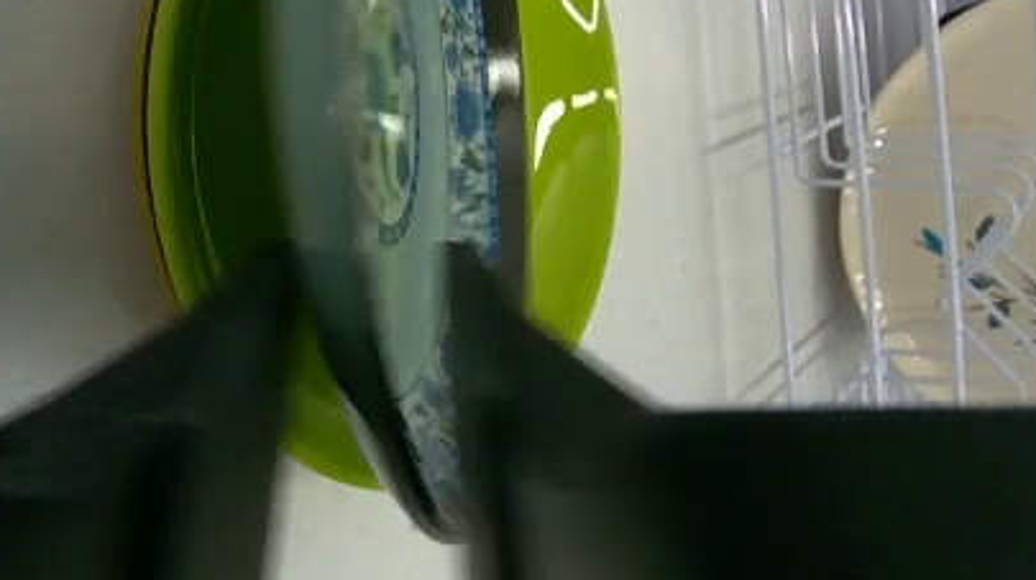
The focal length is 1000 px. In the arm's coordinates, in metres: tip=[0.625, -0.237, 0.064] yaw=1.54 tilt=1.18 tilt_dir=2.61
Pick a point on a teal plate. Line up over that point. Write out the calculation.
Teal plate: at (395, 60)
Going straight down, the gripper lands at: (158, 249)
Error right in the picture ≈ -0.005 m, ignoring height (the point only appears right of the landing spot because of the viewpoint)
Error up in the picture ≈ 0.028 m
Picture right, in the arm's axes = (cos(yaw), sin(yaw)) = (cos(1.54), sin(1.54)) = (0.031, 1.000)
Picture up, in the arm's axes = (-sin(yaw), cos(yaw)) = (-1.000, 0.031)
Move = error right * picture right + error up * picture up = -0.005 * (0.031, 1.000) + 0.028 * (-1.000, 0.031) = (-0.028, -0.004) m
New position = tip + move = (0.625, -0.237) + (-0.028, -0.004) = (0.597, -0.241) m
Distance to move = sqrt((-0.028)^2 + (-0.004)^2) = 0.028 m
Lined up before the move (within 0.02 m)? 0.028 >= 0.02, so no
